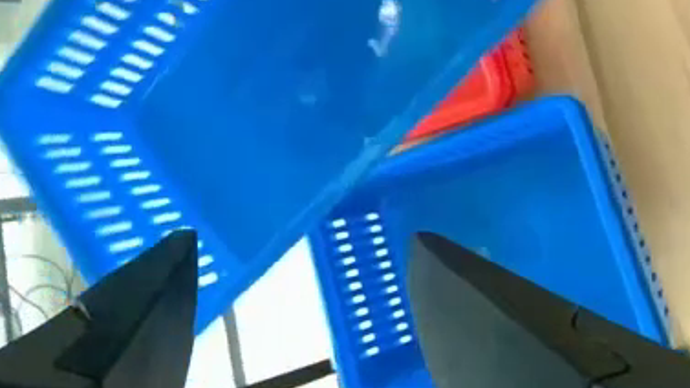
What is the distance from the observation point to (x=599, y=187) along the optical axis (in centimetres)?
23.1

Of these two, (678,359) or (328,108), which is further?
(328,108)

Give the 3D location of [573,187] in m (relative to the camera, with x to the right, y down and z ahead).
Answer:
(0.108, -0.004, 0.303)

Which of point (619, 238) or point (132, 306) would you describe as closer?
point (132, 306)

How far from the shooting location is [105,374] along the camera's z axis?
0.186 ft

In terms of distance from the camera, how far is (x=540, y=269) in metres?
0.313

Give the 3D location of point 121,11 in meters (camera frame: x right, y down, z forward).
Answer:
(-0.081, -0.066, 0.203)

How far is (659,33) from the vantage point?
1.031ft

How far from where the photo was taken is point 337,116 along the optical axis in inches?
8.03

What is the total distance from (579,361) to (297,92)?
0.158 meters

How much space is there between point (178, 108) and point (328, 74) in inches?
2.59

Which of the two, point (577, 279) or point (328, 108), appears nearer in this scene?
point (328, 108)

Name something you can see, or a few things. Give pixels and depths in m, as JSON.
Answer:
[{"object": "lifted basket", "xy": [275, 63], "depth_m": 0.212}]

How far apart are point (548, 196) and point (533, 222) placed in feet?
0.048

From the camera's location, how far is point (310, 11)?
205mm

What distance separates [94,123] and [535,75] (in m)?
0.214

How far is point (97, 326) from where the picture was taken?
0.066 m

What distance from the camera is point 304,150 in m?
0.209
